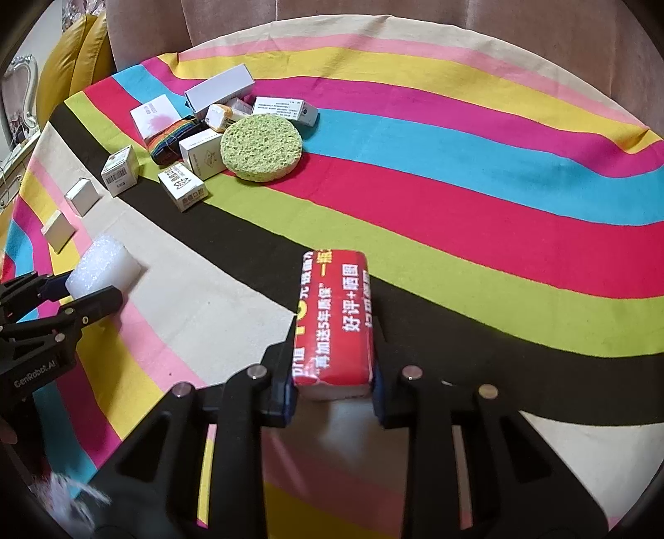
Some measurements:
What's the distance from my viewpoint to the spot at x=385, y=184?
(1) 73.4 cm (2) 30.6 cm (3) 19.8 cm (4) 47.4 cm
3
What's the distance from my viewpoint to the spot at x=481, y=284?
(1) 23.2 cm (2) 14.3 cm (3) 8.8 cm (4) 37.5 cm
2
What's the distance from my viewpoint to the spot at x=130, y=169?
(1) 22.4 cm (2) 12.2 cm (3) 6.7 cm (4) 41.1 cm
1
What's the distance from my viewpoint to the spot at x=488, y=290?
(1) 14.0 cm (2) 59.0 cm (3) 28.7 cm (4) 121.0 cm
1
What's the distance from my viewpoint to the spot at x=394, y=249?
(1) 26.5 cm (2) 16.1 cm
2
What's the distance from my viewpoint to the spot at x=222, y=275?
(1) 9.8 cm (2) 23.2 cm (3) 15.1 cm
3
